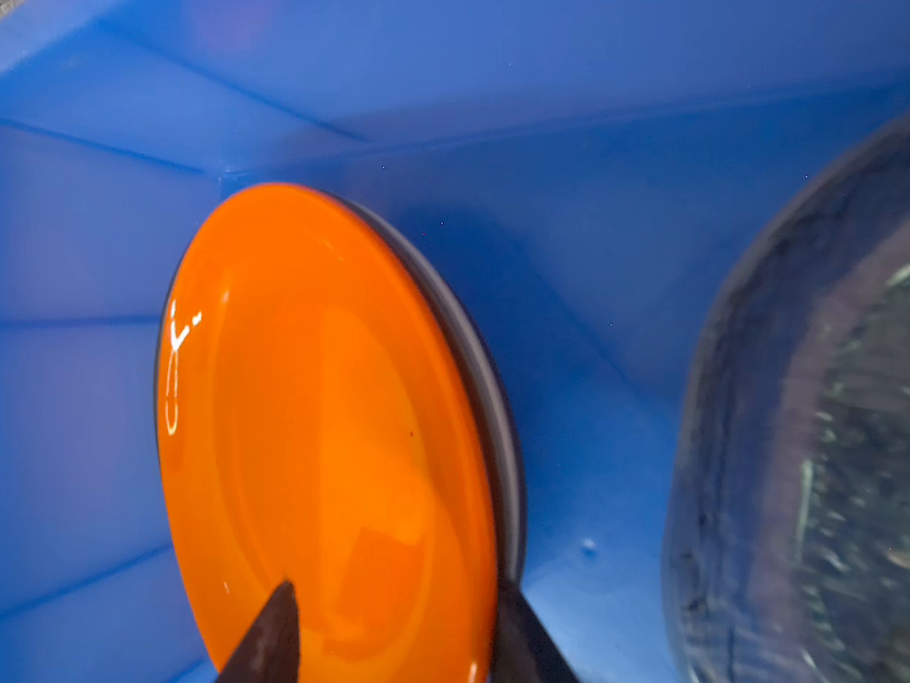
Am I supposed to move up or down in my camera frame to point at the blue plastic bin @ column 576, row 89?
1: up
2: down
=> 1: up
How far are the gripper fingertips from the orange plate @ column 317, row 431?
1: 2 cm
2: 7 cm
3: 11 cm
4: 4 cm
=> 2: 7 cm
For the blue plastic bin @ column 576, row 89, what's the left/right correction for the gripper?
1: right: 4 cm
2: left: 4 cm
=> 1: right: 4 cm
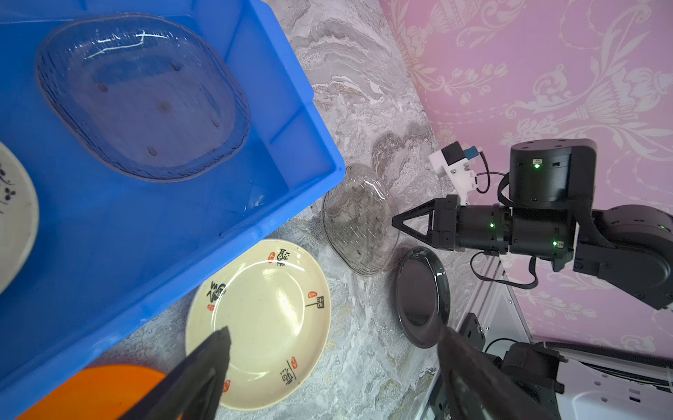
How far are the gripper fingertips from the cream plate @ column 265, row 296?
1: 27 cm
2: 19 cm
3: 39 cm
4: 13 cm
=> 2: 19 cm
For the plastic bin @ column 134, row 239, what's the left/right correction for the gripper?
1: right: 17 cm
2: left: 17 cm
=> 2: left: 17 cm
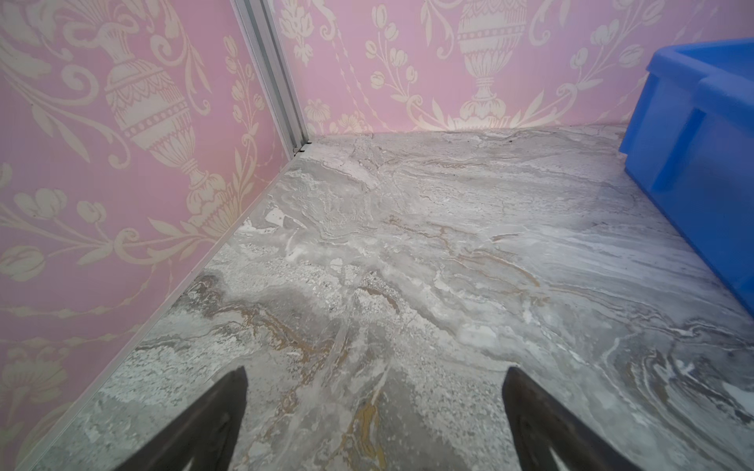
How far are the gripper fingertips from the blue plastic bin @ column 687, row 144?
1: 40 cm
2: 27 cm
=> 2: 27 cm
